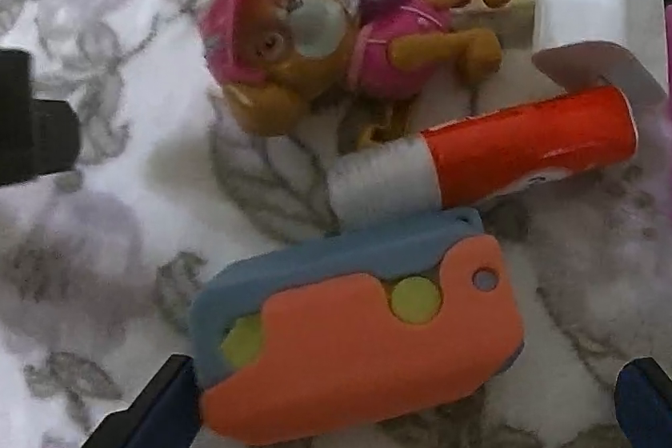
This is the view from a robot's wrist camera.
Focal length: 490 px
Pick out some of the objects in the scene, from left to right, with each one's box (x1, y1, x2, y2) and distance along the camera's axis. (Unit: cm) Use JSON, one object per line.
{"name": "orange and blue toy", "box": [189, 209, 523, 446], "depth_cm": 9.8}
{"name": "red and white tube", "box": [327, 86, 638, 228], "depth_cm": 10.6}

